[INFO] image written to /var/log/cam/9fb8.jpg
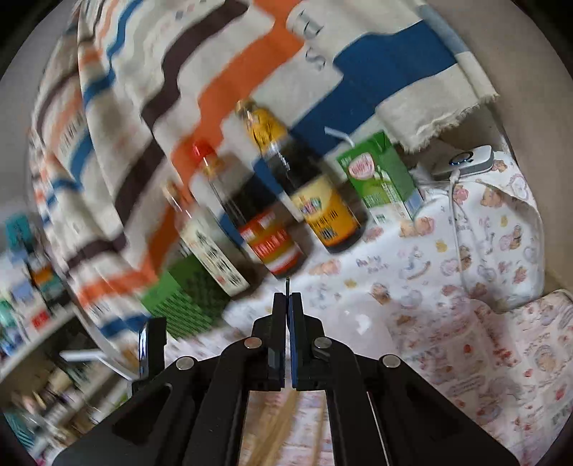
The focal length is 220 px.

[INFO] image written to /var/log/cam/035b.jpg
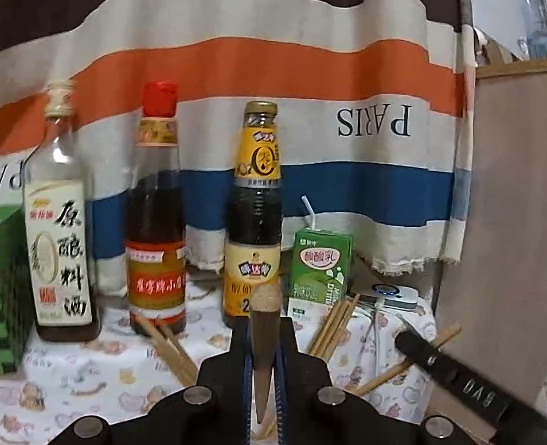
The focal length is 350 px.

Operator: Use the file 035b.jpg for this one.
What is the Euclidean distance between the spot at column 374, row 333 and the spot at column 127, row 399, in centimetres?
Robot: Roughly 31.4 cm.
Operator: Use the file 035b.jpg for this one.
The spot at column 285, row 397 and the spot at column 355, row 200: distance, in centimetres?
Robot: Approximately 37.6 cm.
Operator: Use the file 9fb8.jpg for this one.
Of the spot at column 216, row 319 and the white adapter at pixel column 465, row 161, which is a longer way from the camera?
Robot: The spot at column 216, row 319 is further.
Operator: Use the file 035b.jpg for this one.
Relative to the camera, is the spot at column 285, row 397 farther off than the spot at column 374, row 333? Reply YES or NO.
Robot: NO
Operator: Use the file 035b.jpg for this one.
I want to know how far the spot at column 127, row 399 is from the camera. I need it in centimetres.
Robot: Estimated at 30.4 cm.
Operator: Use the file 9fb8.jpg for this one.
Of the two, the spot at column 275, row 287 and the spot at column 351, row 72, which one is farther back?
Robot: That would be the spot at column 275, row 287.
